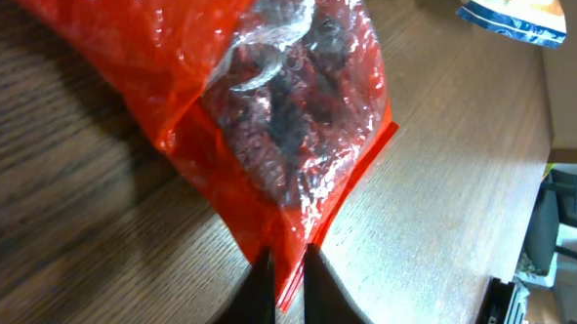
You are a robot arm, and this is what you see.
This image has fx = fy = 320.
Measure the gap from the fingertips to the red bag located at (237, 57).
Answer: 6 cm
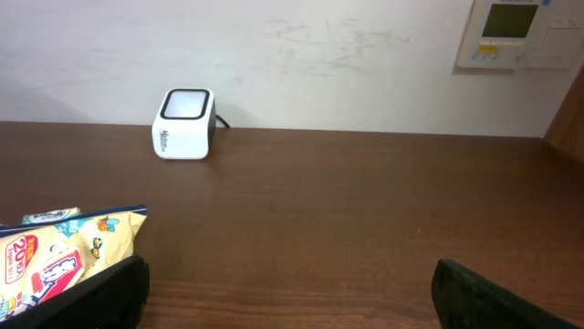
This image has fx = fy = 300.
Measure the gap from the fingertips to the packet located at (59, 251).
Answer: 25 cm
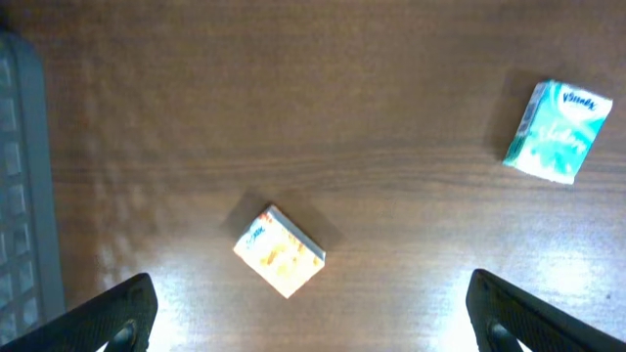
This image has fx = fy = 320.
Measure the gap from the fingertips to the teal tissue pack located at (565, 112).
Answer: 28 cm
